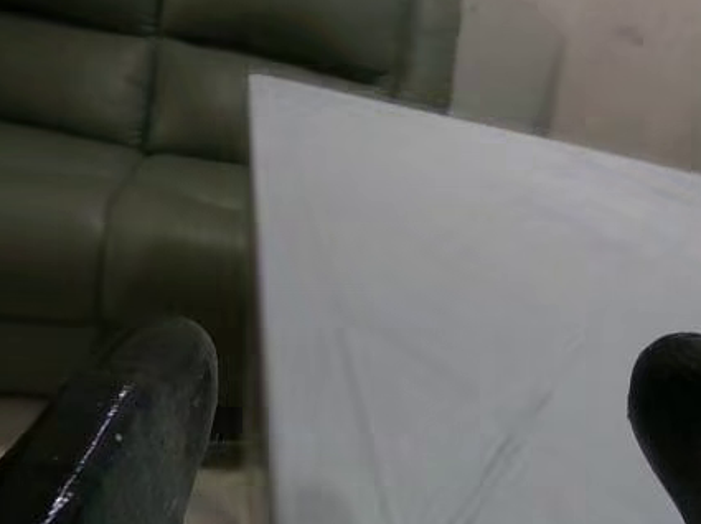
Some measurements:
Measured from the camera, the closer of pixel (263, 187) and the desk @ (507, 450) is the desk @ (507, 450).
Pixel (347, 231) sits 426 mm from the camera.
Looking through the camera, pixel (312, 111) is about 689 mm away.
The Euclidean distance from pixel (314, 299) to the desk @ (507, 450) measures 121 mm.
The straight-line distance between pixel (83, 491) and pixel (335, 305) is 265 mm.
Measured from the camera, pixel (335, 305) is 326 mm away.
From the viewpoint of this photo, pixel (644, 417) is 97 mm away.
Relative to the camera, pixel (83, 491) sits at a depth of 62 mm.
